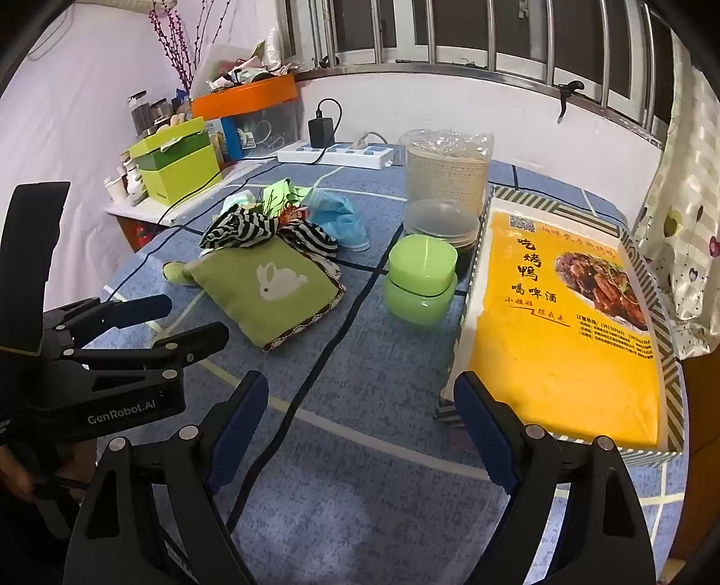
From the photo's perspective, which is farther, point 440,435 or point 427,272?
point 427,272

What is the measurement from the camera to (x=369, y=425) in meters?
0.168

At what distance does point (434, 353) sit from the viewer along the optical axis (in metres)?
0.204

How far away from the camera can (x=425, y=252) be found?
19.7cm

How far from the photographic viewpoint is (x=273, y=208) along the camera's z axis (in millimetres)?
369

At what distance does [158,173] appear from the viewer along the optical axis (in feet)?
1.384

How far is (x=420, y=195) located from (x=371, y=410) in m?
0.214

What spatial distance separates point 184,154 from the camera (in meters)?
0.450

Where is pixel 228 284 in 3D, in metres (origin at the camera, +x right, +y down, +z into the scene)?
(-0.107, -0.014, 0.210)

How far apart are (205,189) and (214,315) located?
0.433 meters

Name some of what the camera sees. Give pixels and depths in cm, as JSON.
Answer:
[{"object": "light green cloth", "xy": [281, 191], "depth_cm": 37.8}, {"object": "yellow food box", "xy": [563, 324], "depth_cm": 20.1}, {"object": "blue face mask", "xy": [342, 221], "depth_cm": 27.7}, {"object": "black-and-white striped cloth", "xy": [252, 230], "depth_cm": 23.0}, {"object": "green jar", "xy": [421, 284], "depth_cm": 18.6}]

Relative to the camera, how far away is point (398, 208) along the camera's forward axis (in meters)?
0.359

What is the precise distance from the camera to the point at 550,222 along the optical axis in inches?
12.31

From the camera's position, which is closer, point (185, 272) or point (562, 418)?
point (562, 418)

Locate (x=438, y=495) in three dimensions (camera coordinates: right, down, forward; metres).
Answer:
(0.047, 0.115, 0.131)

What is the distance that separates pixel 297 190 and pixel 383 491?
42.6cm

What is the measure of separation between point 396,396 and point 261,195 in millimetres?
397

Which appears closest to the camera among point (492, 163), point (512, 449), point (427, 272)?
point (512, 449)
